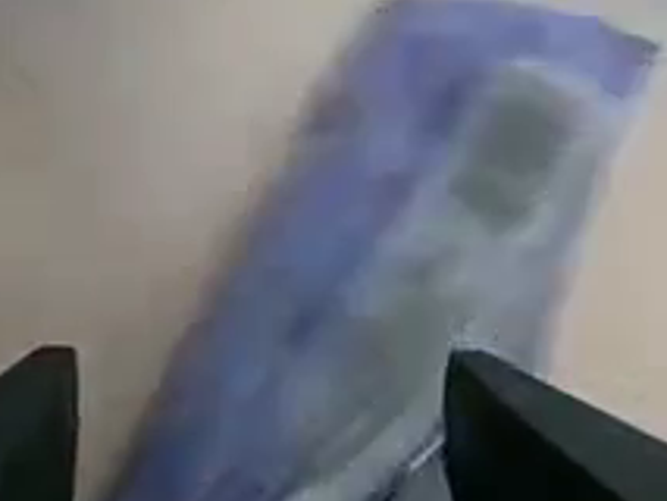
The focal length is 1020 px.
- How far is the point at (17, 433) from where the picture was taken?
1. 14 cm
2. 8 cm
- 2
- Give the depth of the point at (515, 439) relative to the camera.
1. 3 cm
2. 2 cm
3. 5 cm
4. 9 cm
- 4
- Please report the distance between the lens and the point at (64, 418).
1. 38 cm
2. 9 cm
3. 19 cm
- 2
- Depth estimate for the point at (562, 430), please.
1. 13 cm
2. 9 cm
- 2
